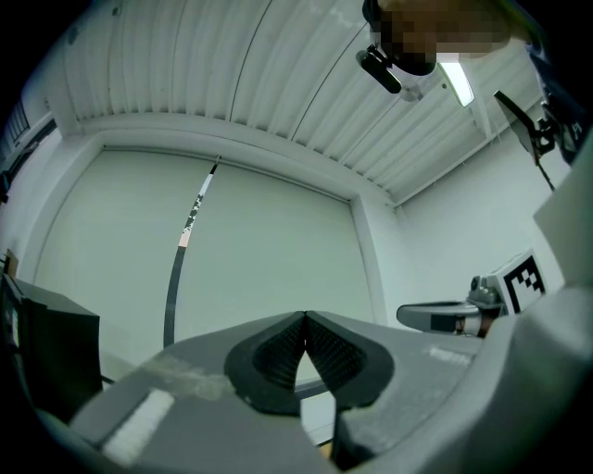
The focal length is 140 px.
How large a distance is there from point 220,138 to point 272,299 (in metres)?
1.528

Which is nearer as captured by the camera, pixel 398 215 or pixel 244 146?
pixel 244 146

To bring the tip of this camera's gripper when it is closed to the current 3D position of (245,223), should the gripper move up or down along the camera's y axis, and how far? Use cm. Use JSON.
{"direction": "up", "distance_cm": 18.2}

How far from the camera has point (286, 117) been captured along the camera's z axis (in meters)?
1.142

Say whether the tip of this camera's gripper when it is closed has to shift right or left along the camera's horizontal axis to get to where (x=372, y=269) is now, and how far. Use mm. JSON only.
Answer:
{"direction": "right", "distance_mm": 749}

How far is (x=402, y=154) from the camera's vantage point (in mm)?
1425

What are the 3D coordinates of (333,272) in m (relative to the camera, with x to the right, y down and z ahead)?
(0.311, 0.311, 1.254)

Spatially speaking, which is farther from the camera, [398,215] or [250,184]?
[398,215]

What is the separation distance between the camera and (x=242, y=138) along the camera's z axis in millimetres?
1141

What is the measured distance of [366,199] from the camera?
1733mm

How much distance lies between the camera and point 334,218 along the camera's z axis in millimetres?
1561

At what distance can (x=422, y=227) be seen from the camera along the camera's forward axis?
1.738 meters

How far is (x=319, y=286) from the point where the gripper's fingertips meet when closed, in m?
1.101

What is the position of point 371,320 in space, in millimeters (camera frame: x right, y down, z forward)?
(729, 834, 1212)

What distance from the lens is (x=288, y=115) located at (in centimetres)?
112.4

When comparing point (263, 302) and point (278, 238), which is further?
point (278, 238)

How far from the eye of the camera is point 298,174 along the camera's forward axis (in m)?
1.462

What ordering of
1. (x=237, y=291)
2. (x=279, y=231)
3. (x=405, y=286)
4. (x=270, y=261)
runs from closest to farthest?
(x=237, y=291) < (x=270, y=261) < (x=279, y=231) < (x=405, y=286)

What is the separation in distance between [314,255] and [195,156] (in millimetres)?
1546

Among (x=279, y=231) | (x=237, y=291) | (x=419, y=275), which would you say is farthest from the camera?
(x=419, y=275)

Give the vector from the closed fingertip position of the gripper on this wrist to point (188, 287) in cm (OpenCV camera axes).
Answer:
(-73.7, 26.4, 63.7)

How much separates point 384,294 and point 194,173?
2148mm

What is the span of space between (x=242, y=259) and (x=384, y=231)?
1.644 metres

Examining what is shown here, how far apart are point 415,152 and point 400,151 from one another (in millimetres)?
255

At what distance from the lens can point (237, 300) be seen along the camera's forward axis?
2.796ft

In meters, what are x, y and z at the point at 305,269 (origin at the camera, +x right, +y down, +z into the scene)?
(0.048, 0.257, 1.149)

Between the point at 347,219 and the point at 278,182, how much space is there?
3.046ft
